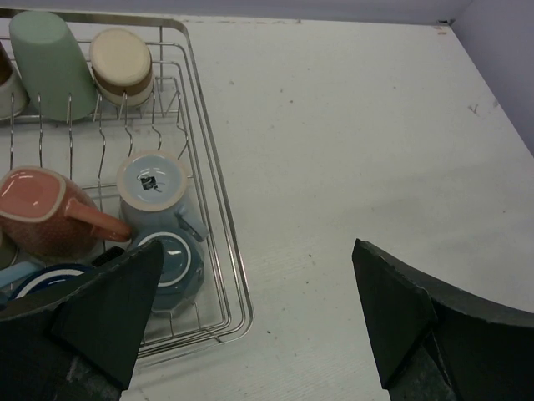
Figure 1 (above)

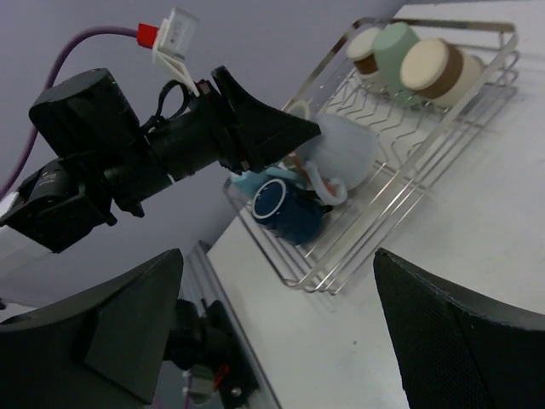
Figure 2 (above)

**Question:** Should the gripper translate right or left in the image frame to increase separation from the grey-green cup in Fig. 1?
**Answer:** right

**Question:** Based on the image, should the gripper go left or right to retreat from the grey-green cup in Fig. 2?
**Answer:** left

